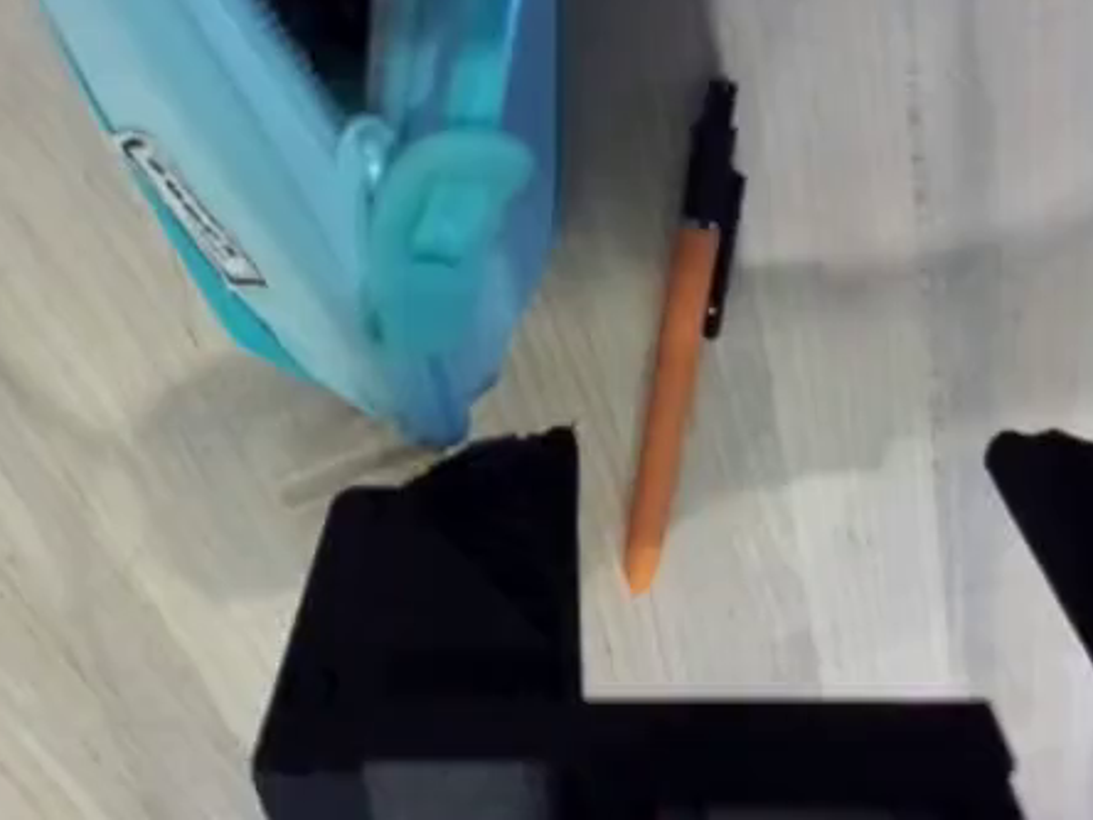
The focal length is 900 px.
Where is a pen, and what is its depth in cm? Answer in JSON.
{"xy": [715, 183], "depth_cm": 21.4}
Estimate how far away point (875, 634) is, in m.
0.30
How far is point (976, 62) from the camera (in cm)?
21.9
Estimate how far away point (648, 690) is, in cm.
29.4
